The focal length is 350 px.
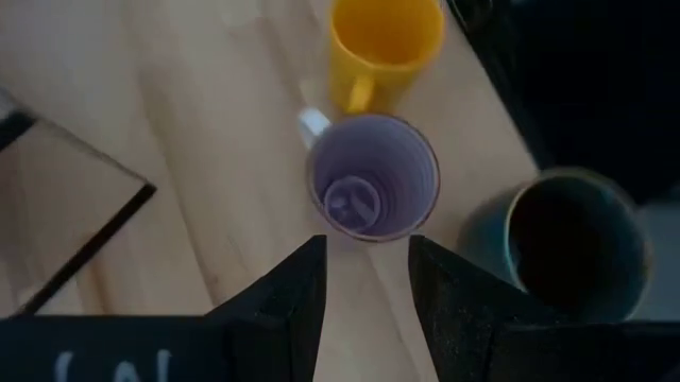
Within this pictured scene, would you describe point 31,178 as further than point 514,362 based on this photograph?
Yes

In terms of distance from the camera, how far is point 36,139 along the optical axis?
292 millimetres

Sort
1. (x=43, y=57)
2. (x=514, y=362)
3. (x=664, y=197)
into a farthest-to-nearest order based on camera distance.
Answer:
(x=664, y=197) → (x=43, y=57) → (x=514, y=362)

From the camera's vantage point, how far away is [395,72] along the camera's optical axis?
0.806 feet

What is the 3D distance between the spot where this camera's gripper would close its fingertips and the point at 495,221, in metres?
0.149

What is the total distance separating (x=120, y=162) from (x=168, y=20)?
15.1 cm

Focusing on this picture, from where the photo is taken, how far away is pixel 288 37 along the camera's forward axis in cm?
34.9

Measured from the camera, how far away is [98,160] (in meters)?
0.294

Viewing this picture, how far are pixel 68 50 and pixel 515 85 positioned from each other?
0.439 meters

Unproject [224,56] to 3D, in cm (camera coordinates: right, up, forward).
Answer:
(-11.5, 13.4, 33.4)

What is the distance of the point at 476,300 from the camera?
0.066 meters

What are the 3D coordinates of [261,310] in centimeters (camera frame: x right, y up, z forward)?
(-1.4, -2.1, 6.1)

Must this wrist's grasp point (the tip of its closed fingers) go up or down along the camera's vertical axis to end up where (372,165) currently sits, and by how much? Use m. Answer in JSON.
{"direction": "up", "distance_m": 0.042}

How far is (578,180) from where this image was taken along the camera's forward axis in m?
0.237

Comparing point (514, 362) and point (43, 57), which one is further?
point (43, 57)

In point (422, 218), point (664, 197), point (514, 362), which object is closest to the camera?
point (514, 362)

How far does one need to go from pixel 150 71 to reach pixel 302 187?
0.181 m

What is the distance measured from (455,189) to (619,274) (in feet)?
0.462

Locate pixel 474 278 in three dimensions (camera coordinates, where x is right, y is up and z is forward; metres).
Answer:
(0.029, -0.019, 0.075)

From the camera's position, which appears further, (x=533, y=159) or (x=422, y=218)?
(x=533, y=159)

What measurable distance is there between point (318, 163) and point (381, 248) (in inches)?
4.64

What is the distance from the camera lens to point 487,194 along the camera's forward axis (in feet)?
1.097

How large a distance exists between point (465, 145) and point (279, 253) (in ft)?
0.686

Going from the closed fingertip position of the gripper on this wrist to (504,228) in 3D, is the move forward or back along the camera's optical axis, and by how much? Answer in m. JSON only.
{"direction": "forward", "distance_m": 0.101}

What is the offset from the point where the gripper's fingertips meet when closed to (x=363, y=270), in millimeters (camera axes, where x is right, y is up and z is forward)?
(9, -47, 191)

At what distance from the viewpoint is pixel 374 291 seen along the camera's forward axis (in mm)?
297

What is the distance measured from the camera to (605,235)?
0.244 m
